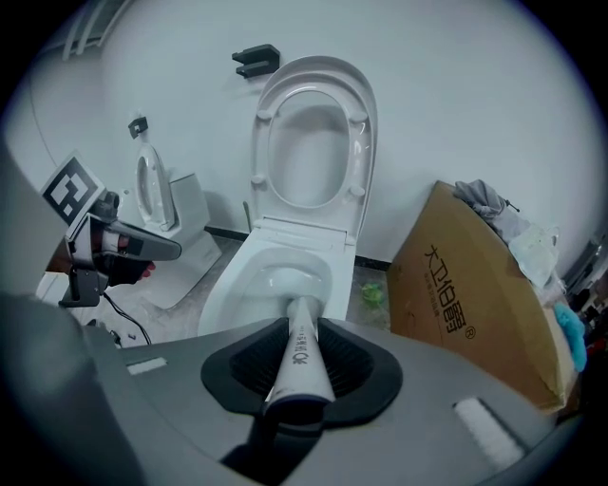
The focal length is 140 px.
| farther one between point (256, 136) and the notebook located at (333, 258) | not found |
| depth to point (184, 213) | 612 mm |
